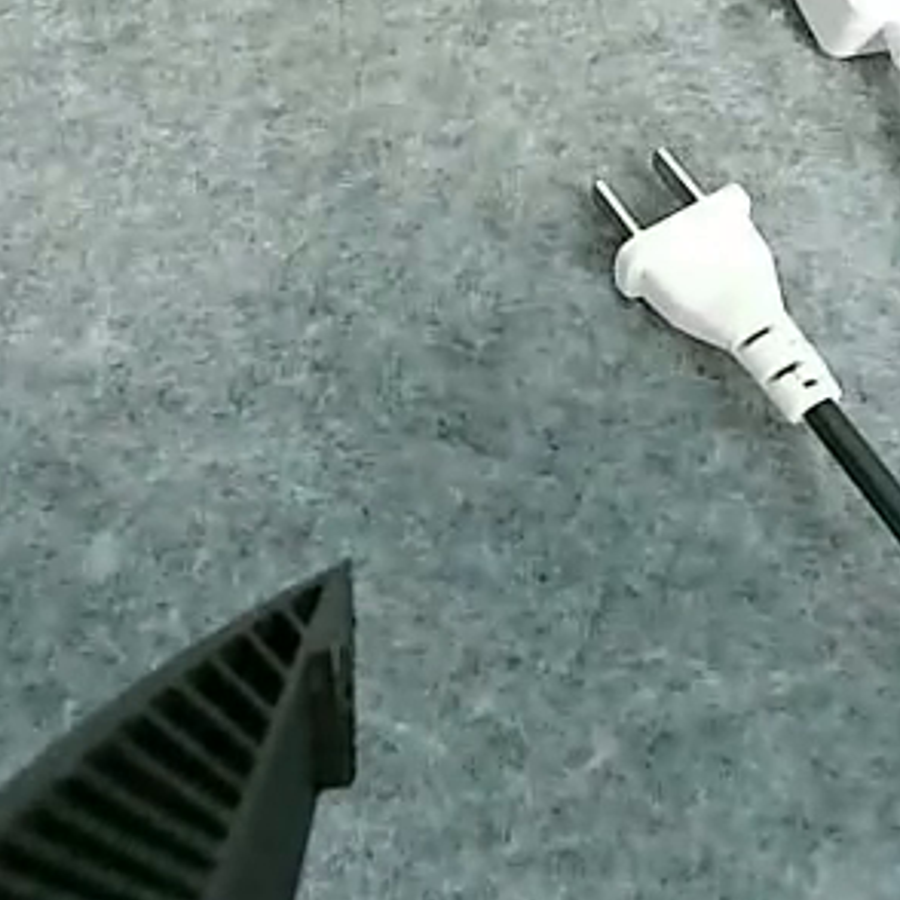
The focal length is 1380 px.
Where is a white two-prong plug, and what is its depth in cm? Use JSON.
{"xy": [702, 267], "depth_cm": 21.8}
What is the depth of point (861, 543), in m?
0.213
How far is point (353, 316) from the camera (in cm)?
22.6
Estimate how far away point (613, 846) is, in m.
0.195
